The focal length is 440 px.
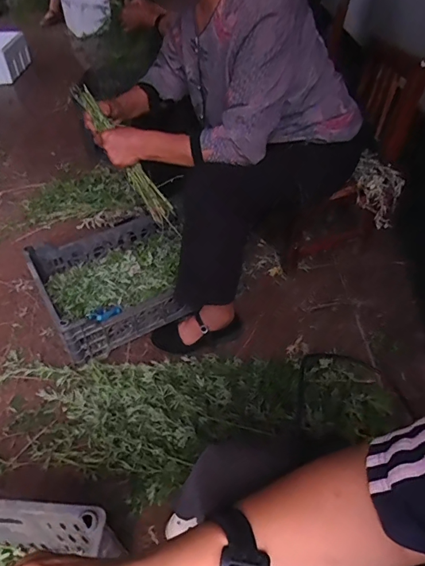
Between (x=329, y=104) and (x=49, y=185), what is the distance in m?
0.940

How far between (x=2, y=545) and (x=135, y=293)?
0.561m

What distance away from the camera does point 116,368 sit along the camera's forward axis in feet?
3.175

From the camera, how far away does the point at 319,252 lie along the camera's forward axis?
108.2cm

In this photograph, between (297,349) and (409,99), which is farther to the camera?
(297,349)

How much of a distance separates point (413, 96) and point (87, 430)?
2.798ft

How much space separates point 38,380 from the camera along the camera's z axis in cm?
96.0

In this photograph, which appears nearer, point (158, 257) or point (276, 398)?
point (276, 398)

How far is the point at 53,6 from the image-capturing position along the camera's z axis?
2.017m

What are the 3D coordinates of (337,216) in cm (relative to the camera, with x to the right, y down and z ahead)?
(28.7, -15.1, 99.9)

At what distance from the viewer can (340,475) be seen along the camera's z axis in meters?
0.351

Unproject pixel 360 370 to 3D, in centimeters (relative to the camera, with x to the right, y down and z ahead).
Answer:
(31.1, 18.4, 91.7)

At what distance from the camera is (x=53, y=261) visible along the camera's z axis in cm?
108.6

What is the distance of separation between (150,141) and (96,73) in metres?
0.884

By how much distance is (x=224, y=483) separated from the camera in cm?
39.9

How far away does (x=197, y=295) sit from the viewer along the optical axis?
95.2 centimetres

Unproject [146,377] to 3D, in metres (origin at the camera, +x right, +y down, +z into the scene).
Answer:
(-0.135, 0.194, 0.897)

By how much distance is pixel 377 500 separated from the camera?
1.093 ft

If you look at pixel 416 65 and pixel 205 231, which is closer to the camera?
pixel 416 65

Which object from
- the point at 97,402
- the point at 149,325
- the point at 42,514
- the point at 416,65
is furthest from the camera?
the point at 149,325

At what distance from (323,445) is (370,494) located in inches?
17.93

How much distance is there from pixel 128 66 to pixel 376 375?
1.223 m

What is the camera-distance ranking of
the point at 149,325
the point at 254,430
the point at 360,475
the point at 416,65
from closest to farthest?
the point at 360,475 < the point at 416,65 < the point at 254,430 < the point at 149,325
